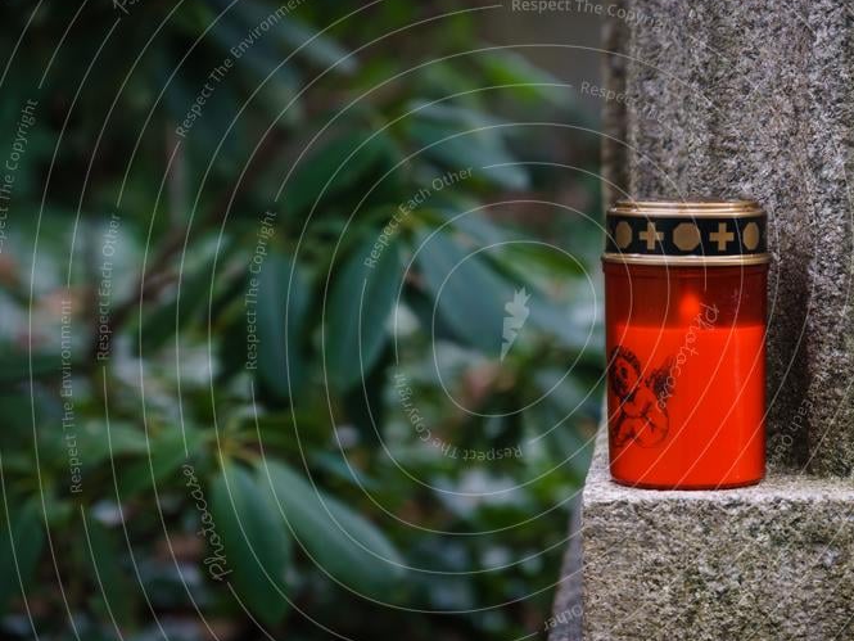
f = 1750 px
The vector from the green leaf seen at 252,542 to the candle lid seen at 687,233 has a length of 36 cm.
Looking through the camera, the green leaf seen at 252,542 is about 101 cm away.
The range from the camera to the red grave candle is 78 cm.
Between the candle lid seen at 687,233 and the surface at 7,41, the one that comes first in depth is the candle lid seen at 687,233.
